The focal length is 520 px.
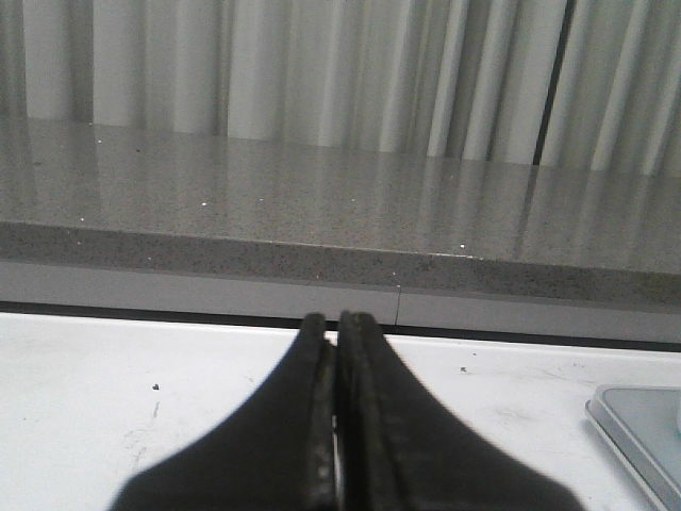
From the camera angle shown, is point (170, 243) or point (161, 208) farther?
point (161, 208)

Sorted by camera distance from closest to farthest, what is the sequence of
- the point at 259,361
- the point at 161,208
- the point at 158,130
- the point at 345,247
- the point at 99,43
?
1. the point at 259,361
2. the point at 345,247
3. the point at 161,208
4. the point at 99,43
5. the point at 158,130

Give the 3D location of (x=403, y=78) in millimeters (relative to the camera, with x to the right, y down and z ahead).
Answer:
(129, -318, 1085)

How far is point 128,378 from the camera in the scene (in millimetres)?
444

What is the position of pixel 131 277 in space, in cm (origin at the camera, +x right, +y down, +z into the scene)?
(-21.2, 4.6, 52.9)

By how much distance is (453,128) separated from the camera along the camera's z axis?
1.16 metres

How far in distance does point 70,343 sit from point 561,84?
1037 millimetres

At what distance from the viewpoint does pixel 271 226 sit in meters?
0.57

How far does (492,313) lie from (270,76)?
0.73 meters

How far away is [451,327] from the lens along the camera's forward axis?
572 mm

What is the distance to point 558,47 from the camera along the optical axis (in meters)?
1.09

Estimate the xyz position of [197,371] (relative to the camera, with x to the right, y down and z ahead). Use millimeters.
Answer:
(-127, 123, 464)

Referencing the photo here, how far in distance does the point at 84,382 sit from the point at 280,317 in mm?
195

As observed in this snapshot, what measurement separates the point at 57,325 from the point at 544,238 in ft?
1.76

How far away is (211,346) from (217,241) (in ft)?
0.34

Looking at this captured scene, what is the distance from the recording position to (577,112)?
114.1 cm

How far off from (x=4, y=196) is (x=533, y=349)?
596 millimetres

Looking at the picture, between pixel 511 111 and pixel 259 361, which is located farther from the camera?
pixel 511 111

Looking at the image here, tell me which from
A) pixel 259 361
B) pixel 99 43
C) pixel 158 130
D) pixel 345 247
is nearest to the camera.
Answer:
pixel 259 361

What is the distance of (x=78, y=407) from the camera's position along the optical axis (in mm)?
404

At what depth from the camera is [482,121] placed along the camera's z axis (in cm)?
113.2

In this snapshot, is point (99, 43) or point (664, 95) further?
point (664, 95)

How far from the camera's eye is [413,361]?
1.680 feet
